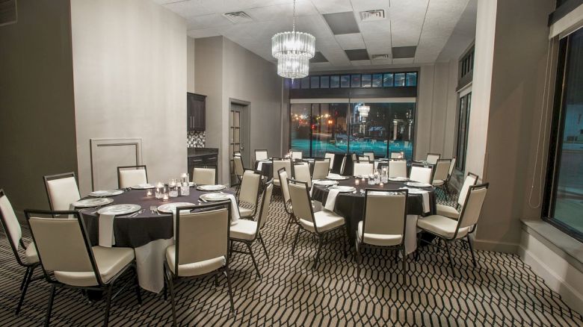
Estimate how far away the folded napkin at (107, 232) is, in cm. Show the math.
Edges: (106, 214), (106, 247)
Physical size ≈ 27.1 cm
Size in the image = 247 - 214 = 33 px
Focal length ≈ 310 px
Depth = focal length × physical size / size in the image = 310 × 27.1 / 33 = 254.6 cm
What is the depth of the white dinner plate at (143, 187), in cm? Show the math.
Edges: (130, 187), (155, 187)
Physical size ≈ 30.5 cm
Size in the image = 155 - 130 = 25 px
Depth = focal length × physical size / size in the image = 310 × 30.5 / 25 = 378.2 cm
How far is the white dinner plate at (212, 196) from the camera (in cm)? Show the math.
Edges: (199, 197), (229, 195)
Physical size ≈ 31.7 cm
Size in the image = √((229 - 199)² + (197 - 195)²) = 30 px
Depth = focal length × physical size / size in the image = 310 × 31.7 / 30 = 327.6 cm
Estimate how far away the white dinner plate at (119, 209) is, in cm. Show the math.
Edges: (97, 212), (141, 207)
Physical size ≈ 39.4 cm
Size in the image = √((141 - 97)² + (212 - 207)²) = 44 px
Depth = focal length × physical size / size in the image = 310 × 39.4 / 44 = 277.6 cm
